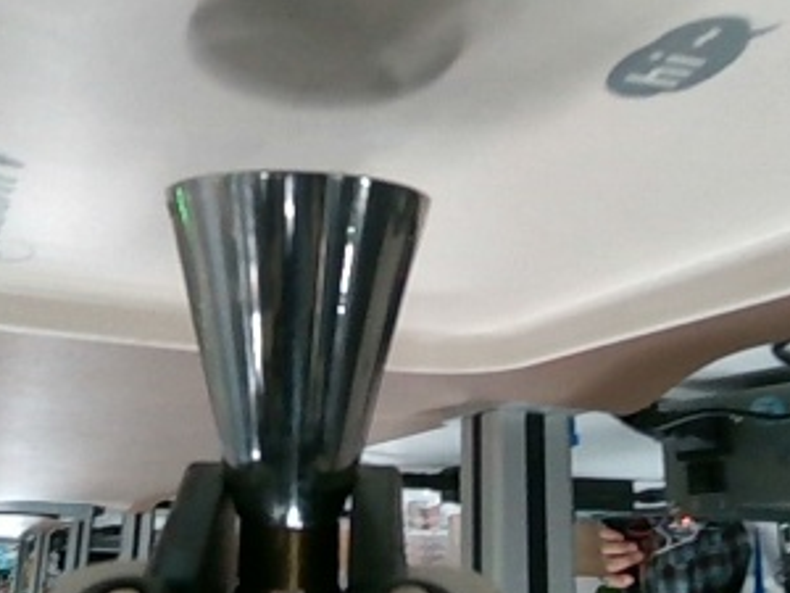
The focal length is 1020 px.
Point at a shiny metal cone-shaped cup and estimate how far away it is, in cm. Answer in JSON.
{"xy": [296, 259], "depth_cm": 13.8}
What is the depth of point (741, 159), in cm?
19.3
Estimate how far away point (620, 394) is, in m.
0.418
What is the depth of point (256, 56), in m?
0.159
